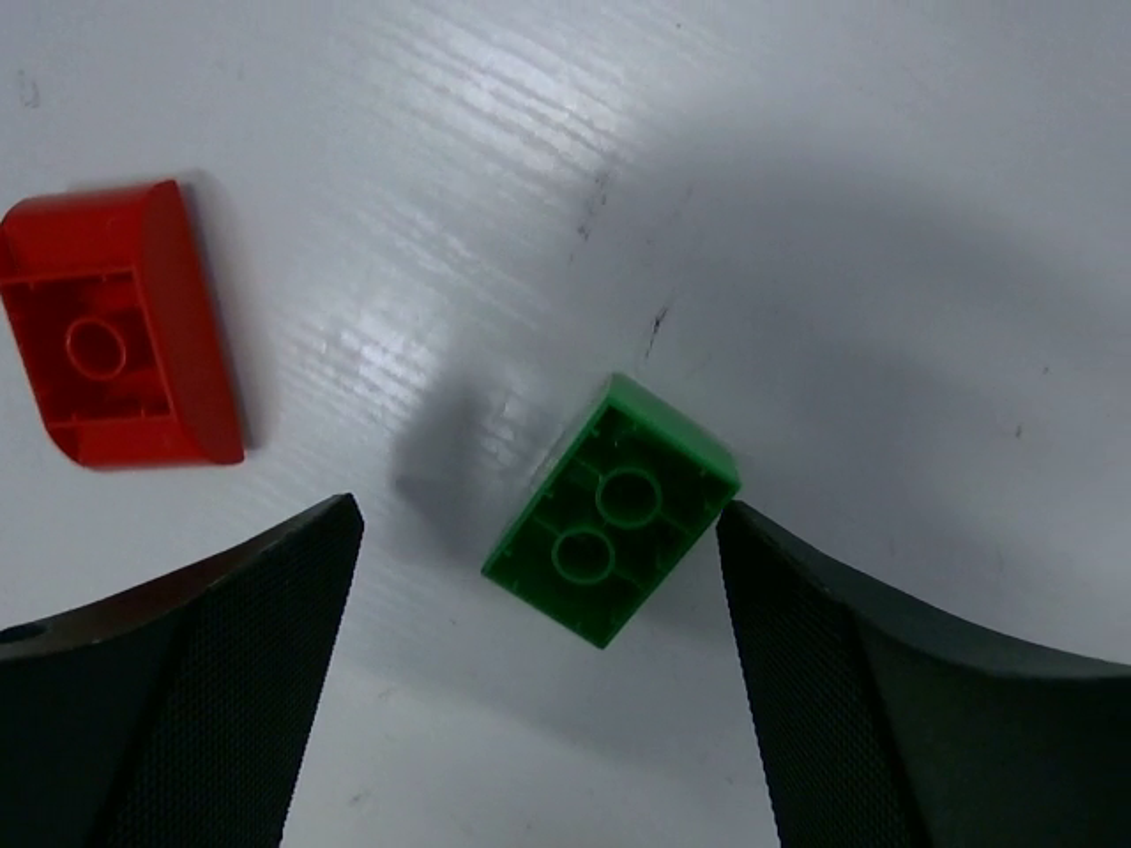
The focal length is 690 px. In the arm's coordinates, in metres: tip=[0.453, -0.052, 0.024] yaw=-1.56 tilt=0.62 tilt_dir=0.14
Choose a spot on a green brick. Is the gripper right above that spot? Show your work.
Green brick: pixel (610, 532)
Going straight down, the gripper lands at: (535, 510)
Offset right in the image ~ 0.016 m
Offset up in the image ~ 0.000 m
Image right, in the arm's axes = (cos(yaw), sin(yaw)) = (cos(-1.56), sin(-1.56)) = (0.011, -1.000)
Image up, in the arm's axes = (-sin(yaw), cos(yaw)) = (1.000, 0.011)
Move = offset right * image right + offset up * image up = 0.016 * (0.011, -1.000) + 0.000 * (1.000, 0.011) = (0.000, -0.016) m
Goal = tip + move = (0.453, -0.052) + (0.000, -0.016) = (0.453, -0.068) m
Length of the move = sqrt(0.000**2 + (-0.016)**2) = 0.016 m
Lined up (within 0.02 m)? 0.016 < 0.02, so yes
